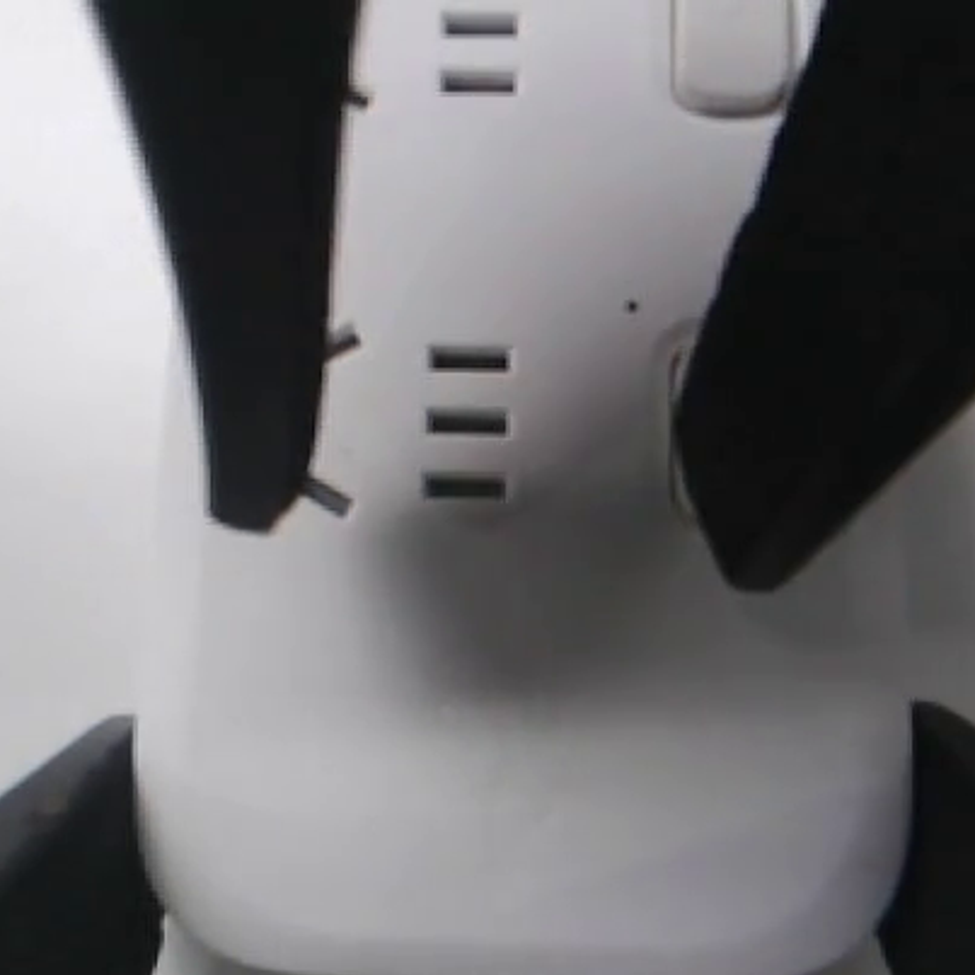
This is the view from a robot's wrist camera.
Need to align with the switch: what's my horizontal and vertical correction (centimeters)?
It needs 2.1 centimeters to the right and 7.5 centimeters up.
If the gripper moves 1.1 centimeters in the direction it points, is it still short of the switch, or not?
Yes
